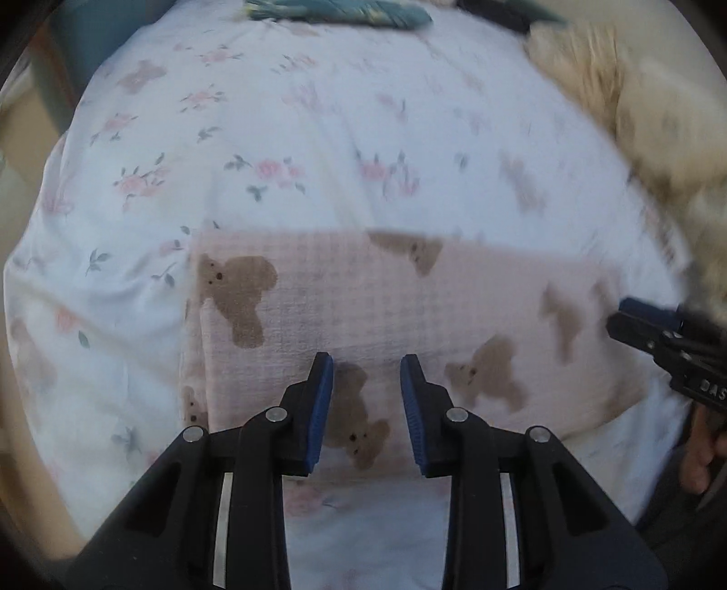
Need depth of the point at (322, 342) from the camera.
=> about 0.126 meters
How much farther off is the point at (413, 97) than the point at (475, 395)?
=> about 0.093 meters
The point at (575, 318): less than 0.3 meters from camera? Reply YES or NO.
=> YES
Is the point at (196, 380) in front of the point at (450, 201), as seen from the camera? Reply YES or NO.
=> YES
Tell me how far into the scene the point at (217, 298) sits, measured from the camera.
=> about 0.119 meters
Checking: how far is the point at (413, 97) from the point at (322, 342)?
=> about 0.254 meters
